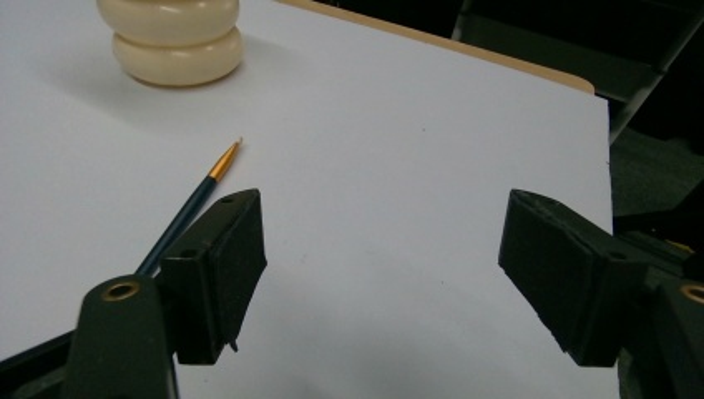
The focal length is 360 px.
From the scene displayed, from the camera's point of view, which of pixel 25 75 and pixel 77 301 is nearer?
pixel 77 301

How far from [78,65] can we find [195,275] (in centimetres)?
33.8

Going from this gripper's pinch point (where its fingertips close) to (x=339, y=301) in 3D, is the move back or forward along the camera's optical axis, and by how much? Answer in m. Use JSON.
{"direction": "forward", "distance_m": 0.061}

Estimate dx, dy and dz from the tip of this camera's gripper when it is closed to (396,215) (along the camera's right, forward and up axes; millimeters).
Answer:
(18, 104, -3)

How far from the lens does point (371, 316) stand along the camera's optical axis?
0.169 meters

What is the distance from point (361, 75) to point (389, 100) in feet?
0.158

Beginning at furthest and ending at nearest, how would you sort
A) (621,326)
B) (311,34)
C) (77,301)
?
(311,34) → (77,301) → (621,326)

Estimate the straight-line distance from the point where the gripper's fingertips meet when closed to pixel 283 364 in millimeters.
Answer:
83

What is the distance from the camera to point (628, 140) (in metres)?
1.614

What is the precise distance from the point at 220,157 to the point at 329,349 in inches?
5.75

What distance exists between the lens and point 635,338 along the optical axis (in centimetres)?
6.7

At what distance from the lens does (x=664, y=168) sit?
149.6 cm

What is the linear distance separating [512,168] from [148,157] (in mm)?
249

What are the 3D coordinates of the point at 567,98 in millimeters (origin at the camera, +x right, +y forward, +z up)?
(209, 347, 97)

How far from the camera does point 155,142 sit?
0.797 ft

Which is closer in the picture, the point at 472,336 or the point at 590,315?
the point at 590,315

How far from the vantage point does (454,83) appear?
0.345m

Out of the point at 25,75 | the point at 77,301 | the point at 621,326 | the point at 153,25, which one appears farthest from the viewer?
the point at 25,75

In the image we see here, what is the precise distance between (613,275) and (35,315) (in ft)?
0.686

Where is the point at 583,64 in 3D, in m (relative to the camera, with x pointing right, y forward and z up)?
(0.950, 1.464, 0.552)

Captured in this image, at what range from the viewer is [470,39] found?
5.252ft

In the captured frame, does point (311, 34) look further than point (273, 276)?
Yes

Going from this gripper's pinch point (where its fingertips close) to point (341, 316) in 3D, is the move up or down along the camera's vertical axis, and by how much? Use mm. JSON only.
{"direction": "down", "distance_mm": 48}

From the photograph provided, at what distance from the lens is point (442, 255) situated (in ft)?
0.654

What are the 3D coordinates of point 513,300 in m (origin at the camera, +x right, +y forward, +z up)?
(0.083, 0.184, -0.052)

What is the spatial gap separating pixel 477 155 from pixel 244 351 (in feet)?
0.670

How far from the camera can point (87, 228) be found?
0.189 metres
